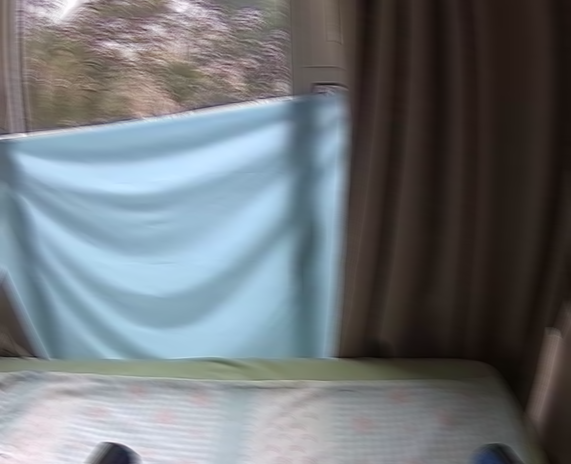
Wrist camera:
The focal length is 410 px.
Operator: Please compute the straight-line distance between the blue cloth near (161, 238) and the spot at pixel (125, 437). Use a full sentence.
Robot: From the blue cloth near (161, 238) to the spot at pixel (125, 437) it is 22.8 inches.
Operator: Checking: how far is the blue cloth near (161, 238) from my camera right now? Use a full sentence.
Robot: The blue cloth near (161, 238) appears at a camera distance of 45.3 inches.
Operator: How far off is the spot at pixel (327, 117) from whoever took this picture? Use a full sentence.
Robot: Measured from the camera, the spot at pixel (327, 117) is 40.5 inches away.
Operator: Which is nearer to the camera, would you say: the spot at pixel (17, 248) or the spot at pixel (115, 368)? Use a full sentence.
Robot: Of the spot at pixel (115, 368) and the spot at pixel (17, 248), the one nearer the lens is the spot at pixel (115, 368).
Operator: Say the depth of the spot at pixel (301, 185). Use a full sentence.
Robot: The spot at pixel (301, 185) lies at roughly 42.8 inches from the camera.
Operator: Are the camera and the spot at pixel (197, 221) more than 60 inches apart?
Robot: Nope.
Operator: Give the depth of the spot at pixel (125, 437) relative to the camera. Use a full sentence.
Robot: Judging by eye, the spot at pixel (125, 437) is 29.3 inches from the camera.
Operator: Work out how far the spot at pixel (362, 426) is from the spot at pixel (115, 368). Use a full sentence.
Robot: The distance separating the spot at pixel (362, 426) and the spot at pixel (115, 368) is roughly 25.7 inches.
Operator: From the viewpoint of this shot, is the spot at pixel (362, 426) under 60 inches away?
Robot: Yep.
